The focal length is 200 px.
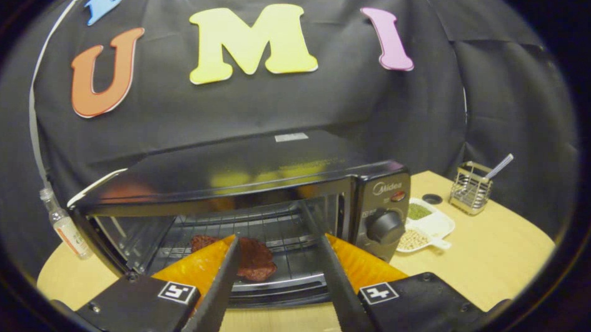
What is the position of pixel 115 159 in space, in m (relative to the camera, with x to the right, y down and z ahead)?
(-0.509, -0.017, 0.397)

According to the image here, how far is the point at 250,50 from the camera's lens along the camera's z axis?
437 mm

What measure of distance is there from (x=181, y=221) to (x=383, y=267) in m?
0.35

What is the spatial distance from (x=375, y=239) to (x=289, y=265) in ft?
0.41

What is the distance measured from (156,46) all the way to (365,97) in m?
0.64

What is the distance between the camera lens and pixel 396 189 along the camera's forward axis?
0.14m

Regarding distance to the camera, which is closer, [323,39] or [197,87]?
[197,87]

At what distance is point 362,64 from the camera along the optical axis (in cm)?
50.8

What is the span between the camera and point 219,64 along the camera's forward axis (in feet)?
1.40

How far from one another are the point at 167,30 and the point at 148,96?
0.24 m

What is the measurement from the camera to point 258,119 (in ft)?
1.60

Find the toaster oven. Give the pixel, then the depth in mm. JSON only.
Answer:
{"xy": [246, 194], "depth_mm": 125}

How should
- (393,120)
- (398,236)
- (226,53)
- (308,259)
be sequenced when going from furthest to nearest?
(393,120) → (226,53) → (308,259) → (398,236)

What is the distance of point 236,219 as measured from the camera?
335 millimetres

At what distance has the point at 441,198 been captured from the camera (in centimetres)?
38.5

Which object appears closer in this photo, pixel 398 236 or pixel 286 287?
pixel 398 236

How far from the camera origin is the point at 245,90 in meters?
0.46

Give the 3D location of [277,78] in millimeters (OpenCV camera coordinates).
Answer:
(-43, -259, 473)
